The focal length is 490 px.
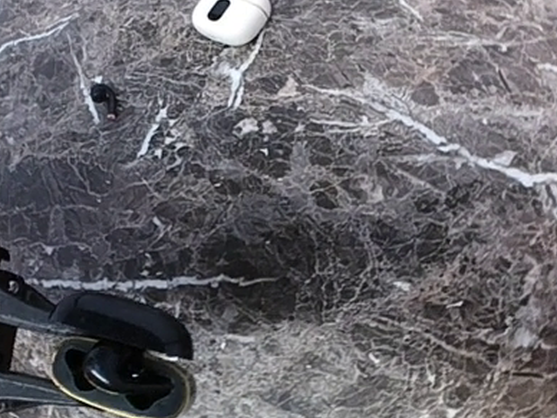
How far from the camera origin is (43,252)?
33.1 cm

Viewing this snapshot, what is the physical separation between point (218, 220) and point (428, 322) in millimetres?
135

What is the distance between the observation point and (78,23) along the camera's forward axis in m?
0.395

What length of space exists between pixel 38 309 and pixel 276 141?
6.85 inches

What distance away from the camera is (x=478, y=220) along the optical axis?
9.73 inches

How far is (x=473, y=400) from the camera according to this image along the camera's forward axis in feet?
0.726

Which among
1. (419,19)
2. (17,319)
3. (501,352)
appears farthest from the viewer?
(419,19)

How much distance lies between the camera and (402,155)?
27.1 cm

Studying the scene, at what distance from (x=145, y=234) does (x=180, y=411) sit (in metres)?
0.168

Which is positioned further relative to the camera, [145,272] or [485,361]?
[145,272]

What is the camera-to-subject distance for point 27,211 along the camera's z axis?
348 millimetres

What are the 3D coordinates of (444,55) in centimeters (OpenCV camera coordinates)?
(10.2, -9.4, 28.0)

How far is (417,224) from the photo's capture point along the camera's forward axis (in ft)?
0.844

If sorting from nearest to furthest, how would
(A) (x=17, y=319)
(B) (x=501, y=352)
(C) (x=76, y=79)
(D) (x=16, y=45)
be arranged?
(A) (x=17, y=319)
(B) (x=501, y=352)
(C) (x=76, y=79)
(D) (x=16, y=45)

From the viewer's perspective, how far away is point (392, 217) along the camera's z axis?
0.861 ft

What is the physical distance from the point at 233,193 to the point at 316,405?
0.133 m

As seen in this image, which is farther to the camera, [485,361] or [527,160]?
[527,160]

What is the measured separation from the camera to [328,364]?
249 mm

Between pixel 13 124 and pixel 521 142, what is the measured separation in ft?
1.285

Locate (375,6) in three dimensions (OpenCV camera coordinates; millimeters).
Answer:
(65, -134, 305)

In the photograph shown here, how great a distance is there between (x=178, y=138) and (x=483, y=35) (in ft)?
0.680

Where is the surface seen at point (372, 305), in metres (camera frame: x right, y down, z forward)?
(0.050, 0.050, 0.252)

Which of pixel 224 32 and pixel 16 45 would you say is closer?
pixel 224 32
